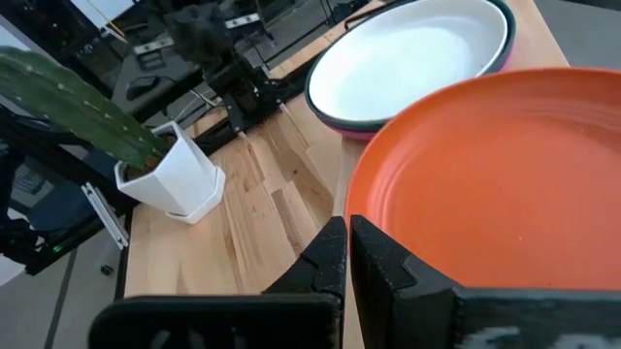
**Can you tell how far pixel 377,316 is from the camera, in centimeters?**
6.9 cm from the camera.

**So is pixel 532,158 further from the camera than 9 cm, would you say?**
yes

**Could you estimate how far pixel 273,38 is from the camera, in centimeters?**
Its depth is about 316.9 cm.

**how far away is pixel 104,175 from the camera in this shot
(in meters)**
0.665 m from the camera.

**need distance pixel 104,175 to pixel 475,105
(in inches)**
Roughly 28.4 in in a straight line.

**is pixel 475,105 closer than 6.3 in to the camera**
no

